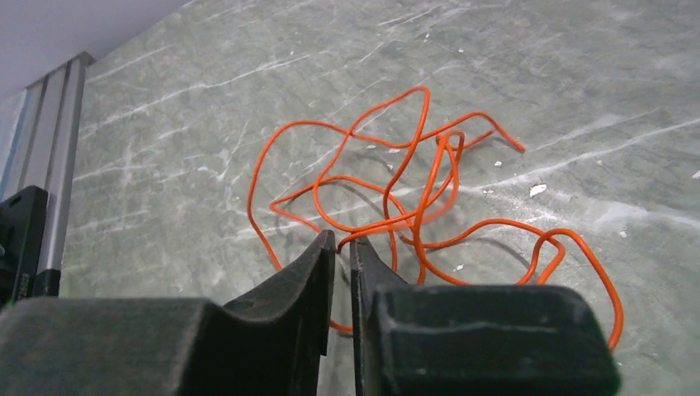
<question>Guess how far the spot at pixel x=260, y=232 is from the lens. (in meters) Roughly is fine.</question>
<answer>about 0.18 meters</answer>
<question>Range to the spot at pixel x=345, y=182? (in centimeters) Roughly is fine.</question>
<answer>about 18 centimeters</answer>
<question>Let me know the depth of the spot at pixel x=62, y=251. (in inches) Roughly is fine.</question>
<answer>about 9 inches</answer>
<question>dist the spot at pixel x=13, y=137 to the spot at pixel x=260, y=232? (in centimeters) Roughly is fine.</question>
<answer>about 32 centimeters</answer>
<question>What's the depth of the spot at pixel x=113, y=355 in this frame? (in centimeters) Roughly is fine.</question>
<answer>about 3 centimeters</answer>
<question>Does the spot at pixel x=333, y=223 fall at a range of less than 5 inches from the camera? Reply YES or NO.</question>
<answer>NO</answer>
